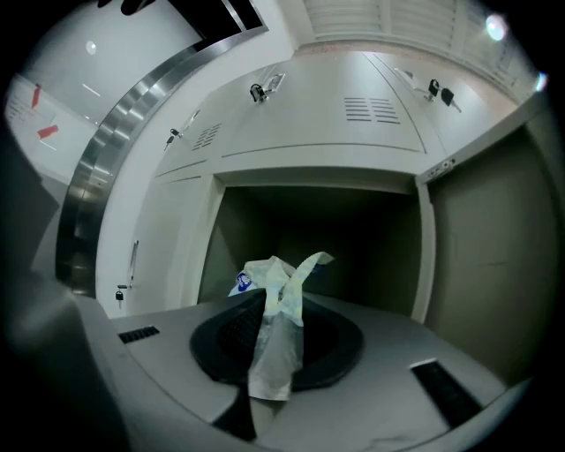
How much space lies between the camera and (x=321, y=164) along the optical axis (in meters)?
0.12

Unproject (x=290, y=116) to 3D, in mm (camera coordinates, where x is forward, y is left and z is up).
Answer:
(154, -12, 151)

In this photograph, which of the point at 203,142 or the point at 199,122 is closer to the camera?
the point at 203,142

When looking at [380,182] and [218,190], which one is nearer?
[380,182]

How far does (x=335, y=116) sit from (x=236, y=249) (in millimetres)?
295

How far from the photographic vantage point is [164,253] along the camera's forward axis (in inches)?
6.83

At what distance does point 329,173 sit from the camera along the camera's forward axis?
0.407ft

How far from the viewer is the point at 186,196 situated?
0.607 feet

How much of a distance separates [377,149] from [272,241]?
38.9 centimetres

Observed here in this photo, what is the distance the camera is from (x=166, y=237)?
0.18m

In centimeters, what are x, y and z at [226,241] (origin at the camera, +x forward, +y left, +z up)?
(25.4, 11.1, -3.2)

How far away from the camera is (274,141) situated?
0.15m

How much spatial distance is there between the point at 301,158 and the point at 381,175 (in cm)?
8.1

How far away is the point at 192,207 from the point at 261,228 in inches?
8.56

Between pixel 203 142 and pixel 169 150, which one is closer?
pixel 203 142

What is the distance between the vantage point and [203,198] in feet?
0.55

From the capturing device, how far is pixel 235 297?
0.08m
